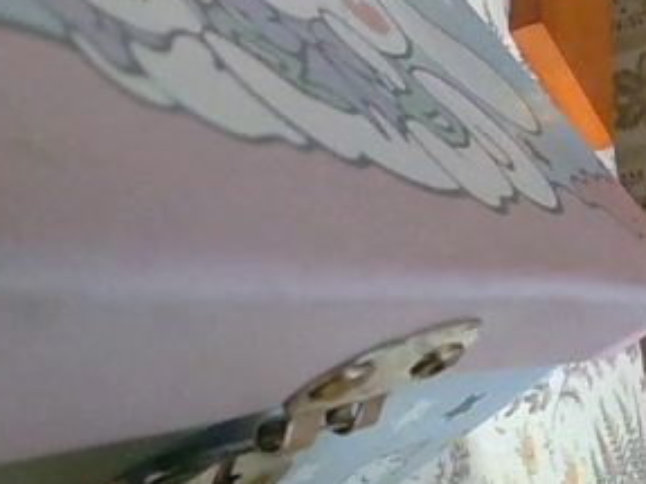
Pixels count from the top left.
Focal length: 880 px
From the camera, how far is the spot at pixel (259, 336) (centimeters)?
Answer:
Depth: 6 cm.
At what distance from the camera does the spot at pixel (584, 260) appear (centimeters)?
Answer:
It's roughly 11 cm from the lens.
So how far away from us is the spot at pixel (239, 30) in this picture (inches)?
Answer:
Roughly 3 in from the viewpoint.
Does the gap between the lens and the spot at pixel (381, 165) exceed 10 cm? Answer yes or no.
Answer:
No
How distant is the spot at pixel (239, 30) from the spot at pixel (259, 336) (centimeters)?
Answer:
Roughly 3 cm.
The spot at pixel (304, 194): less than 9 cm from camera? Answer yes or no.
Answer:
Yes
